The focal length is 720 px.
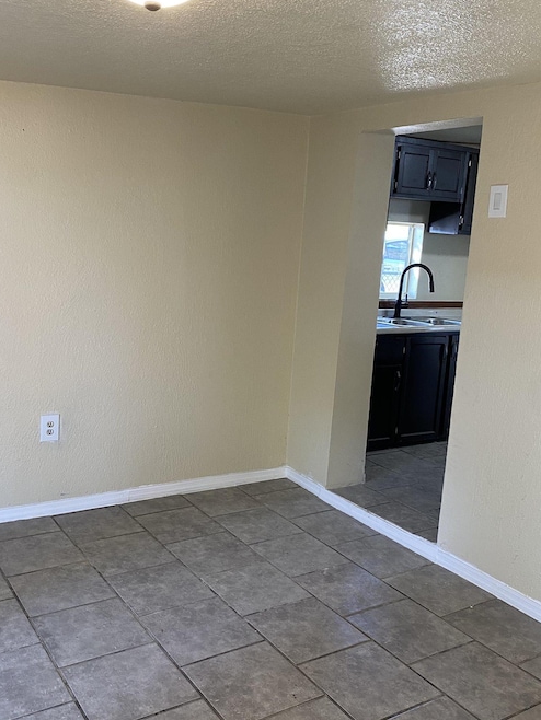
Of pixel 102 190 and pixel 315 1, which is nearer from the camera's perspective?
pixel 315 1

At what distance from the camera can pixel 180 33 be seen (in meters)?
2.17

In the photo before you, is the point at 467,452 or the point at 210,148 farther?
the point at 210,148

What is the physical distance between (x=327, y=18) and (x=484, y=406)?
5.53 ft

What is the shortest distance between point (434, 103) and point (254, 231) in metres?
1.15

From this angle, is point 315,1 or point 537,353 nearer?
point 315,1

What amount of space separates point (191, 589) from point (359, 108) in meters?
2.37

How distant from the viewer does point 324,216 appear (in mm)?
3813

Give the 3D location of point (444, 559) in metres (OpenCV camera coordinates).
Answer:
(0.77, 0.89, 3.20)

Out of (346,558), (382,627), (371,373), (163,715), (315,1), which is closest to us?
(315,1)

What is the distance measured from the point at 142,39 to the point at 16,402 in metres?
1.81

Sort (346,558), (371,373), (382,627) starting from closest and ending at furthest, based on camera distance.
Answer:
(382,627)
(346,558)
(371,373)

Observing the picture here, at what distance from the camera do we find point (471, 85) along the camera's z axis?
9.24 feet

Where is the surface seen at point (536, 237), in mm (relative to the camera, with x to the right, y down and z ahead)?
(1005, -462, 2724)

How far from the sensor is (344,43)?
2.22 m

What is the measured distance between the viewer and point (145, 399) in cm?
367

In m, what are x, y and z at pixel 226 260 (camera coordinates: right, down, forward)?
(-0.23, -0.52, 3.76)

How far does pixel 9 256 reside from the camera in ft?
10.6

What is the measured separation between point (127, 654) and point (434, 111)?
2.49 meters

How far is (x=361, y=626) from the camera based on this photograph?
2677 millimetres

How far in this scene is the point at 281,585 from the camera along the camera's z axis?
2.94m

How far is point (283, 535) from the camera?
135 inches

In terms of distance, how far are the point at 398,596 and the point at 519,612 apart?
47 centimetres
